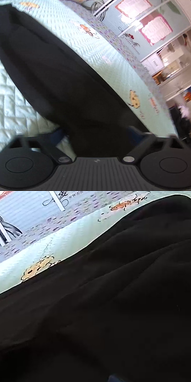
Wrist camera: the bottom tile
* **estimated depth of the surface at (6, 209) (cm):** 240.7
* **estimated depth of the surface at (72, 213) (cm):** 117.1
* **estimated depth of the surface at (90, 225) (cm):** 65.0
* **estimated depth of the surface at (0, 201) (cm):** 237.4
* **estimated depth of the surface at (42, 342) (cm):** 20.7
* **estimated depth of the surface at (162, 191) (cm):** 61.6
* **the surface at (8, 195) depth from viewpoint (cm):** 235.5
